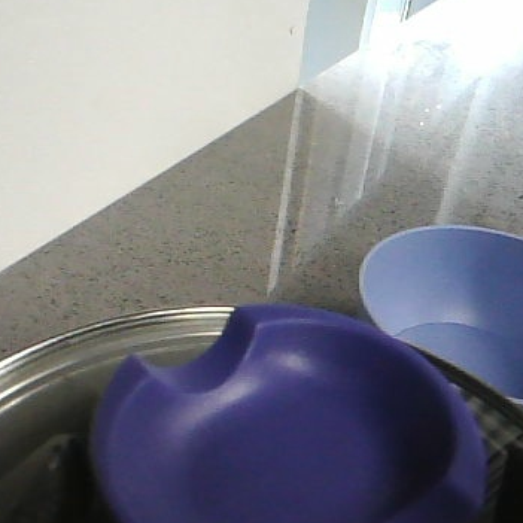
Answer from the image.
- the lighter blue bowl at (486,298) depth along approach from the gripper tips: 12.4 inches
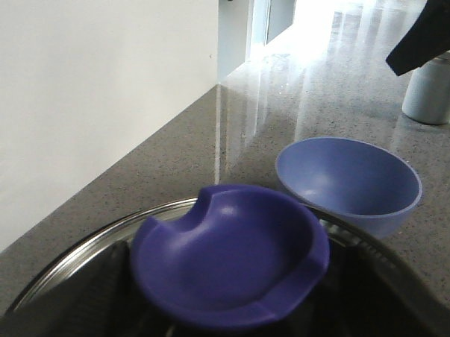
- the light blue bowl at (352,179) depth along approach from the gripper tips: 12.5 inches
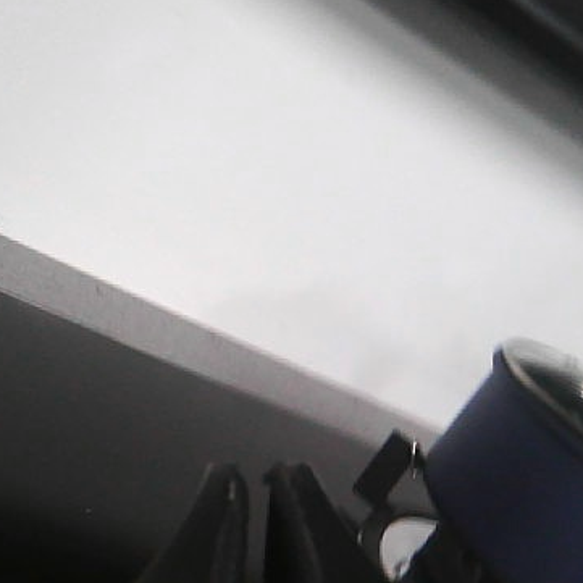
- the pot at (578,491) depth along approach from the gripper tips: 8.0 inches
